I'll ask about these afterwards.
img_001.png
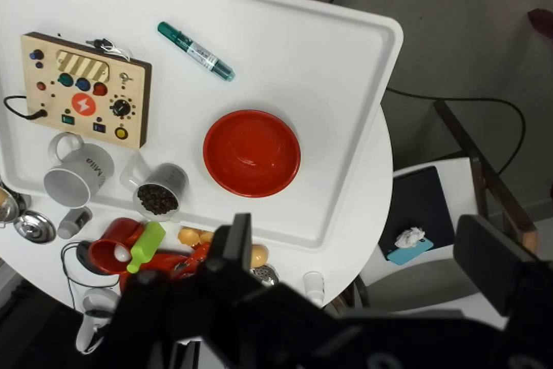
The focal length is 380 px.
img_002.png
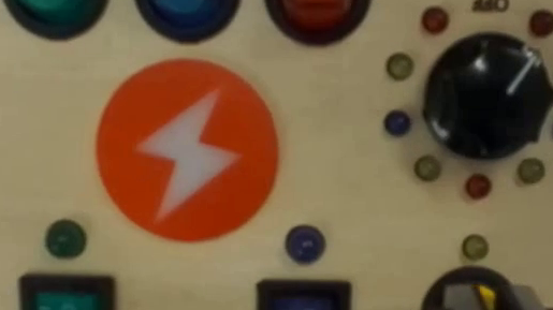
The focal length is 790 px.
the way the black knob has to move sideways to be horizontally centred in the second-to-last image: right.
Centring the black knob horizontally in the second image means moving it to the left.
